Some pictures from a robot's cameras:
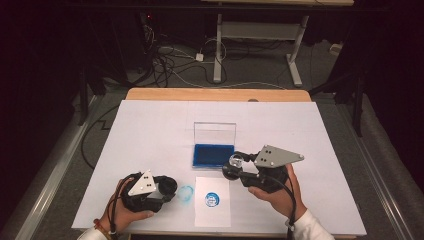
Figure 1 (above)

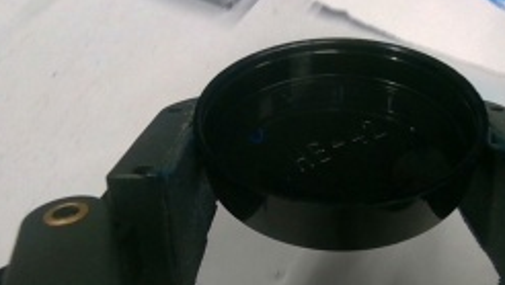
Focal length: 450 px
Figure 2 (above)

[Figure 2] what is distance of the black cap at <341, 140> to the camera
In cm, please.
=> 9.2
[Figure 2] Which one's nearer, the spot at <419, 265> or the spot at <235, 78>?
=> spot at <235, 78>
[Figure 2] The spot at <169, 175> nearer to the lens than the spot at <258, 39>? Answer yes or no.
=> Yes
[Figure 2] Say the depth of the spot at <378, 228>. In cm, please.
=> 6.6
